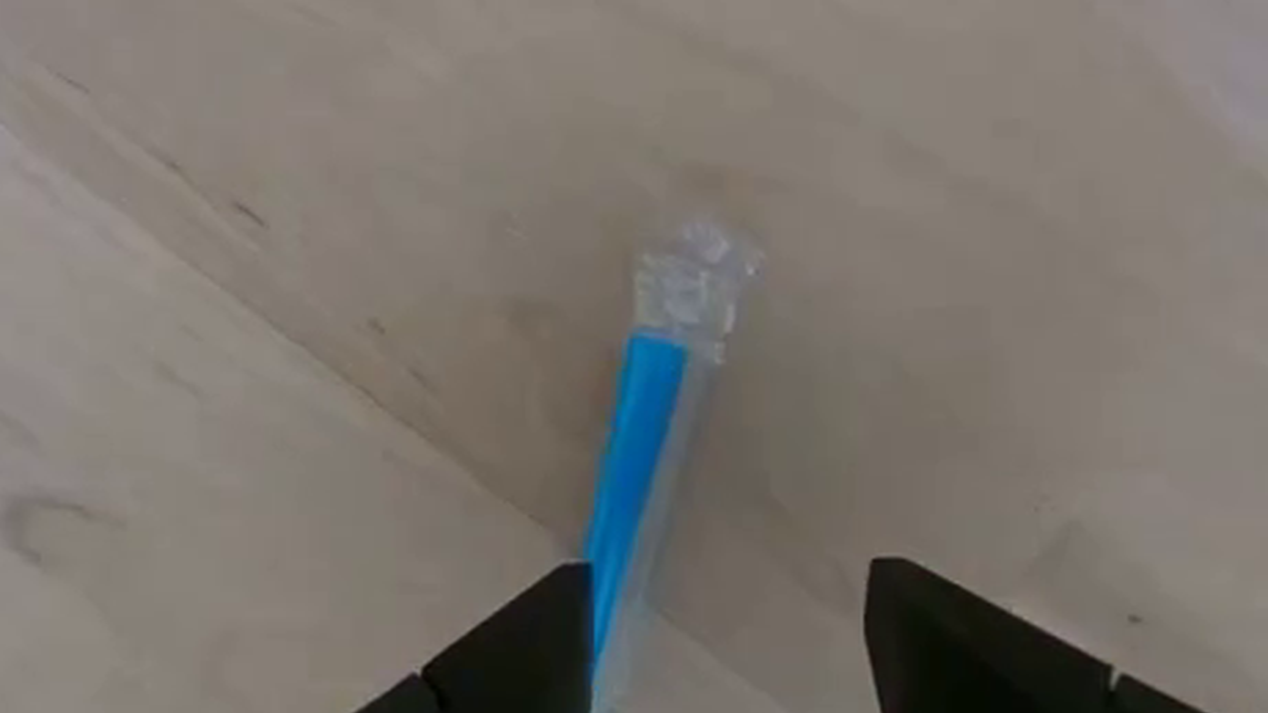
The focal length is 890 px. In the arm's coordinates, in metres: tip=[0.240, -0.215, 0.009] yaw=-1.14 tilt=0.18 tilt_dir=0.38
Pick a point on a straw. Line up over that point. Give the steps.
Straw: pixel (639, 452)
Where the gripper would land: (717, 567)
Offset right in the picture: about -0.010 m
Offset up in the picture: about 0.016 m
Picture right, in the arm's axes = (cos(yaw), sin(yaw)) = (cos(-1.14), sin(-1.14)) = (0.418, -0.909)
Picture up, in the arm's axes = (-sin(yaw), cos(yaw)) = (0.909, 0.418)
Move = offset right * picture right + offset up * picture up = -0.010 * (0.418, -0.909) + 0.016 * (0.909, 0.418) = (0.010, 0.016) m
New position = tip + move = (0.240, -0.215) + (0.010, 0.016) = (0.250, -0.199) m
Length of the move = sqrt(0.010^2 + 0.016^2) = 0.019 m
Lined up before moving (within 0.02 m)? 0.019 < 0.02, so yes
